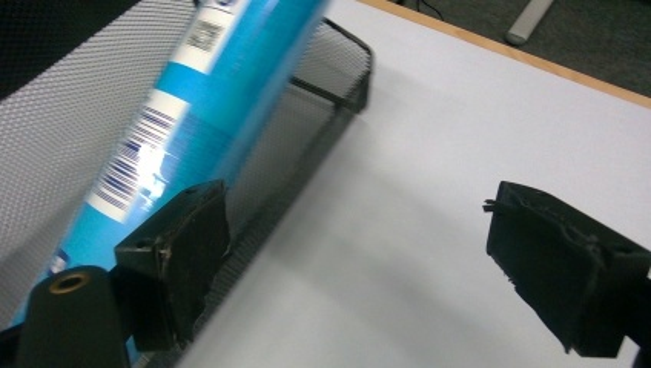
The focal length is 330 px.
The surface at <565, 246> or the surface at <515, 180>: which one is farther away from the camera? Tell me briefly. Farther: the surface at <515, 180>
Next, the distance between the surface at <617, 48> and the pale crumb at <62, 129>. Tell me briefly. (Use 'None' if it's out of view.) None
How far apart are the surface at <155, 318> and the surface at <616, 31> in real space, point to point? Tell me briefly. Somewhere around 165.0 cm.
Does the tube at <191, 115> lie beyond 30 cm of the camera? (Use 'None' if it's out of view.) no
